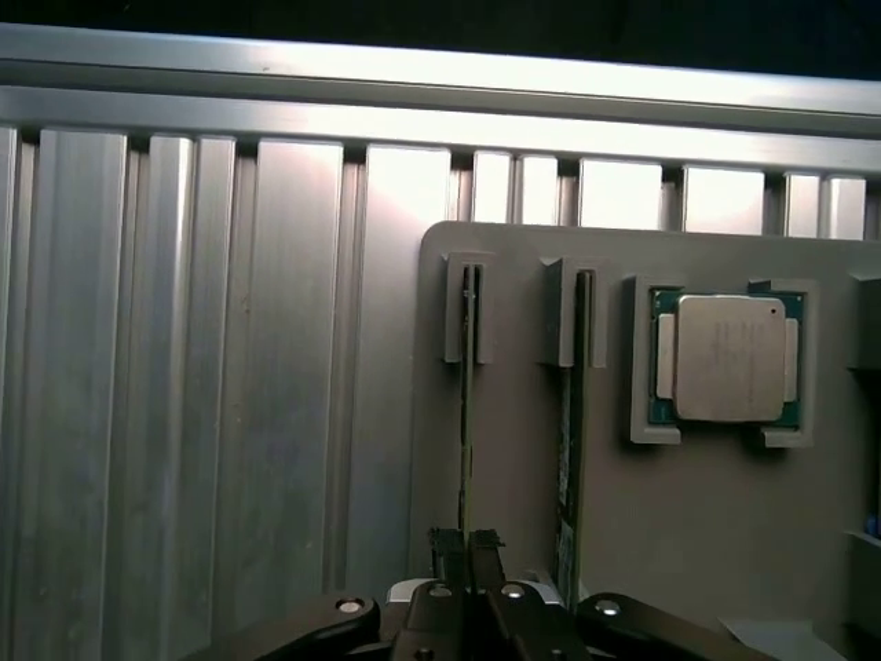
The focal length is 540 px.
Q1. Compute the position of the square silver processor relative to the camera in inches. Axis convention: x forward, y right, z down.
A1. (7.3, 3.9, 0.3)

